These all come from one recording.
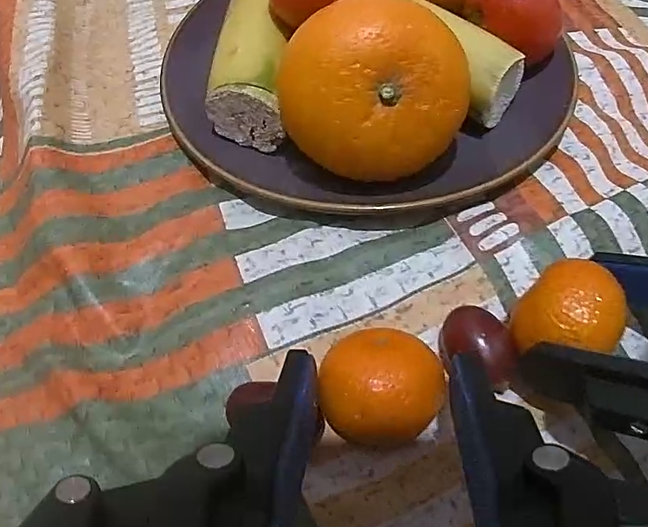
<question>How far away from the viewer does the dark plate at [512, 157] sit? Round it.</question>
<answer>approx. 0.17 m</answer>
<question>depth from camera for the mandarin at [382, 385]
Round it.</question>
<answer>approx. 0.12 m</answer>
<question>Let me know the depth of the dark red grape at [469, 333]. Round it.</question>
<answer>approx. 0.13 m</answer>
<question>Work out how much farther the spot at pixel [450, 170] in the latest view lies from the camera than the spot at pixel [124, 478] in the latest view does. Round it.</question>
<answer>approx. 0.05 m</answer>
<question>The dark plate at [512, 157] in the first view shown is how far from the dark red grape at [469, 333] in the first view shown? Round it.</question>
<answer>approx. 0.08 m</answer>
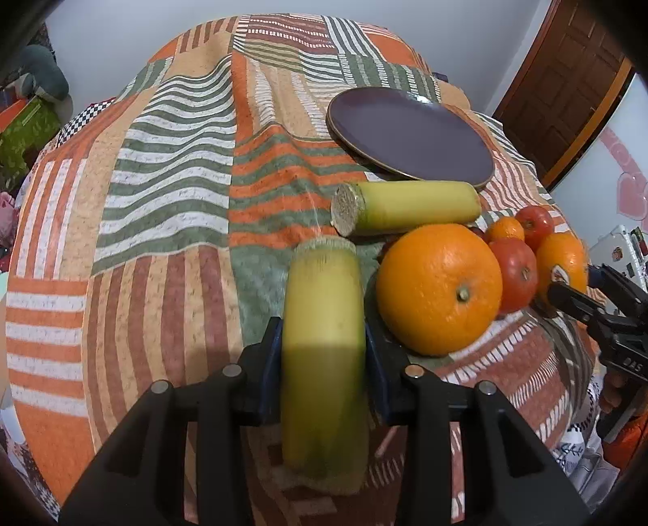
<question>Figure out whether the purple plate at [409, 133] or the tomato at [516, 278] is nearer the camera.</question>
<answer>the tomato</answer>
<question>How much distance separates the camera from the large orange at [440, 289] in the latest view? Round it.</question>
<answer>approx. 0.09 m</answer>
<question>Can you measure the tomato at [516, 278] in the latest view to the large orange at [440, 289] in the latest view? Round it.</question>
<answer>approx. 0.07 m</answer>
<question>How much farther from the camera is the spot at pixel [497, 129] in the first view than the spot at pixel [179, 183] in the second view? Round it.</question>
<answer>0.04 m</answer>
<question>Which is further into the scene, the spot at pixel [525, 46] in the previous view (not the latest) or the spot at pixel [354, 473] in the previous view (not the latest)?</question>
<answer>the spot at pixel [525, 46] in the previous view (not the latest)</answer>
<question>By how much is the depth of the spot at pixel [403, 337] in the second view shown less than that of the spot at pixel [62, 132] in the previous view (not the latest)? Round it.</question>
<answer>0.08 m</answer>
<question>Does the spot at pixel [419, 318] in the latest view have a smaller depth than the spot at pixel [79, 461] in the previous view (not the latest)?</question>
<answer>yes</answer>
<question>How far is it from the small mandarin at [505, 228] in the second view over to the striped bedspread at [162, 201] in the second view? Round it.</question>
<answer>approx. 0.25 m</answer>
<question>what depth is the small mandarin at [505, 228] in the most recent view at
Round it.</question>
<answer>approx. 0.15 m</answer>
